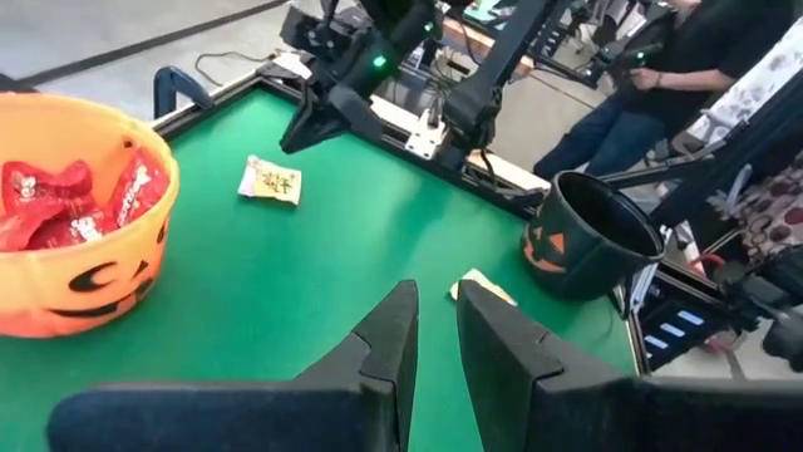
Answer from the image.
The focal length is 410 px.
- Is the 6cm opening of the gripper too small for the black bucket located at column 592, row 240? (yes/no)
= Yes.
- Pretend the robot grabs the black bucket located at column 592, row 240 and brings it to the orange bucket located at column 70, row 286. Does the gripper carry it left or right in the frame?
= left
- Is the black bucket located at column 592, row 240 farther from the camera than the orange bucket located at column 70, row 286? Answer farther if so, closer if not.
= farther
